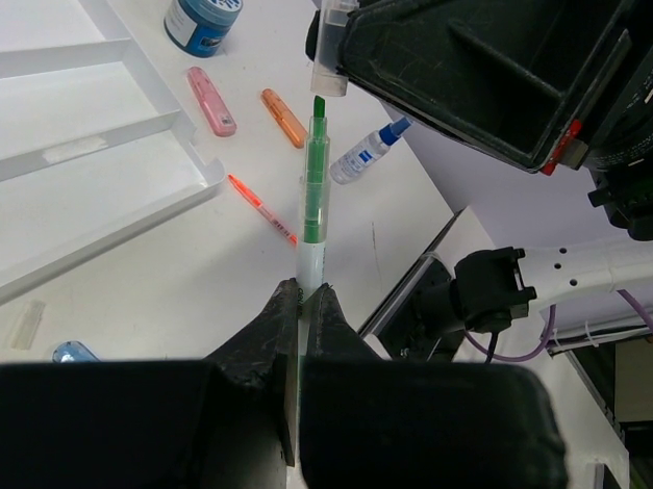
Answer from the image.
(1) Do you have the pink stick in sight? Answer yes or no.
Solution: Yes
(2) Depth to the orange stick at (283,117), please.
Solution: 0.515 m
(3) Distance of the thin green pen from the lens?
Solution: 0.113 m
